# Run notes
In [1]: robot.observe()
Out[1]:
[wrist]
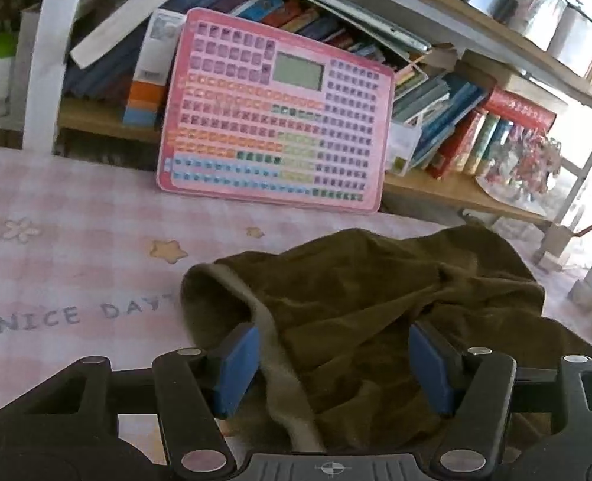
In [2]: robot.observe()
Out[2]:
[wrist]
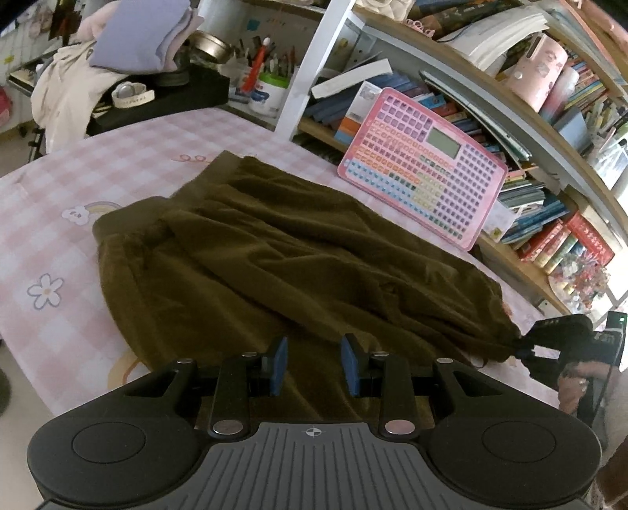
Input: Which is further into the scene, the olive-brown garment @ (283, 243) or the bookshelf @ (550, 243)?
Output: bookshelf
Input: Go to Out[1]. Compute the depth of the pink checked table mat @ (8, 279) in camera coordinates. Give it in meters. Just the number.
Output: 0.287
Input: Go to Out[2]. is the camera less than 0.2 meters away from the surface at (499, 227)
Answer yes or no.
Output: No.
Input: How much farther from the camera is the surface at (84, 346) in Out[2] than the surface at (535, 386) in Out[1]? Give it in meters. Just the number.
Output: 0.077
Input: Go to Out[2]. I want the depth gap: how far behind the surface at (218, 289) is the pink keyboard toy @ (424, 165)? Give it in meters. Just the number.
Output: 0.274
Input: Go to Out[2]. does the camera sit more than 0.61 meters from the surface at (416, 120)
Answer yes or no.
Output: No.
